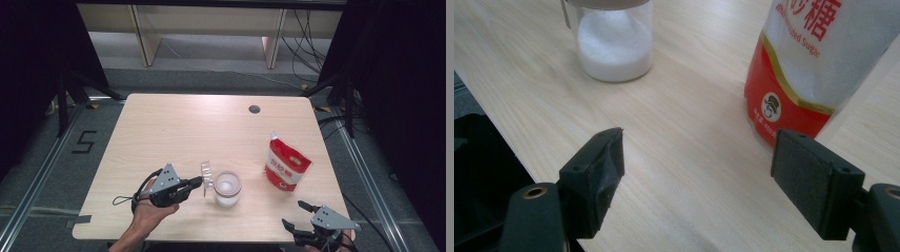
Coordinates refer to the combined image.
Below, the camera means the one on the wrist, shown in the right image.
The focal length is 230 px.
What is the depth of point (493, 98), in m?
0.215
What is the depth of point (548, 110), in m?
0.208
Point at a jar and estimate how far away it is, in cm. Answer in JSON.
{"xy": [613, 44], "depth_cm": 21.0}
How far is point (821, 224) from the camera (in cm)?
7.0
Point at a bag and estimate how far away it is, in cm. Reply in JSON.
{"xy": [802, 68], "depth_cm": 14.3}
